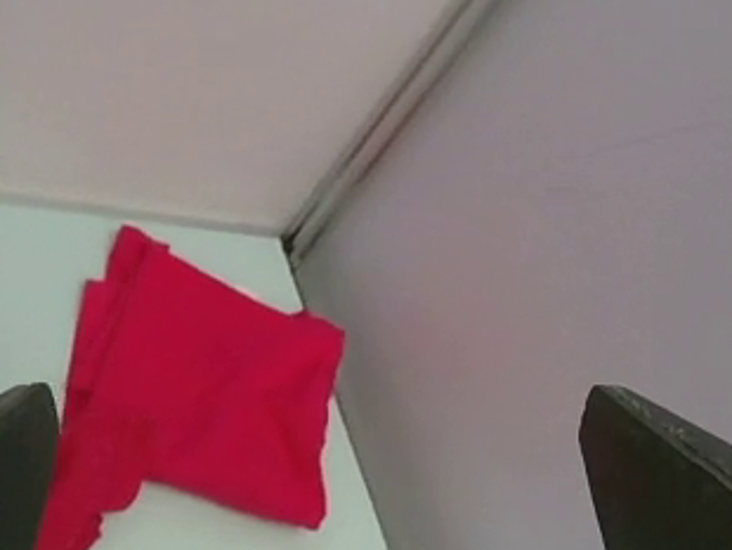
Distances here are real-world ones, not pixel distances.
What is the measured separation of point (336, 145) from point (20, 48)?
0.322m

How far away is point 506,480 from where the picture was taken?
0.743m

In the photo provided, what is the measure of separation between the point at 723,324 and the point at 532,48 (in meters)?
0.283

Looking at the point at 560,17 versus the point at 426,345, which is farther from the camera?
the point at 426,345

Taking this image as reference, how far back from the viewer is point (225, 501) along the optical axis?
70.0 cm

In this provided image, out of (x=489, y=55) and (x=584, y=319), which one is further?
(x=489, y=55)

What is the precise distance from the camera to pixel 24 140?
0.771 meters

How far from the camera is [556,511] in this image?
70.1cm

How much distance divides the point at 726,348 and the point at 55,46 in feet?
1.747

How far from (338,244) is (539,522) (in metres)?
0.366

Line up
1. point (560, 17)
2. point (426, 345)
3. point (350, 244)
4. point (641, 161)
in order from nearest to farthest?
point (641, 161), point (560, 17), point (426, 345), point (350, 244)

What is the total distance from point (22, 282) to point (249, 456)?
0.774ft

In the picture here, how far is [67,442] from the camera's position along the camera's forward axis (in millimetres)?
635

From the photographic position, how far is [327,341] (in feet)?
2.768

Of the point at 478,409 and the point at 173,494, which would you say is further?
the point at 478,409

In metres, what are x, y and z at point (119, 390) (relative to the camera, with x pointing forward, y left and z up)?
(0.702, 0.191, -0.089)

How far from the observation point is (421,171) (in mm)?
862

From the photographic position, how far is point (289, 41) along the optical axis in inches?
30.93

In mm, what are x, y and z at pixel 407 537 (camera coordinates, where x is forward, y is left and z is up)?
(807, -35, -230)

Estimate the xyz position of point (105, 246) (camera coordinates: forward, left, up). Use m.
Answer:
(0.820, 0.235, 0.025)

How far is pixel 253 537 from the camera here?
710 millimetres

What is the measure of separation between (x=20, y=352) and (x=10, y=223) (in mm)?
135

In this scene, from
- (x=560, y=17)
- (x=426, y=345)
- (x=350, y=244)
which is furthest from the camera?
(x=350, y=244)
